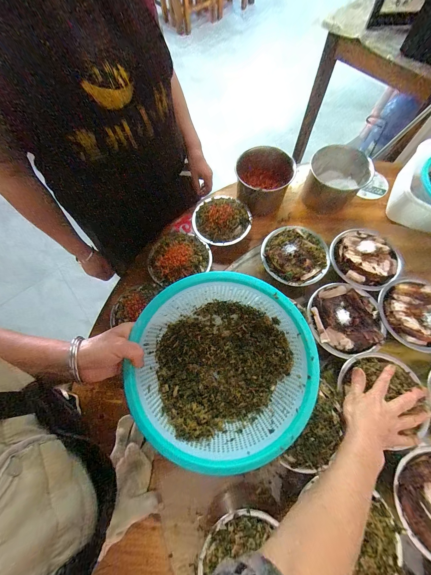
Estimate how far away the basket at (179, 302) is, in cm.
36.0
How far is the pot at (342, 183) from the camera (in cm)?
61.5
